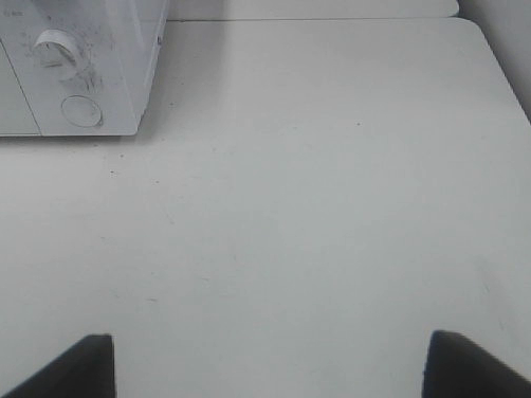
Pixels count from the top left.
### Find: distance between gripper tips and the microwave located at 23,68.
About 17.1 inches.

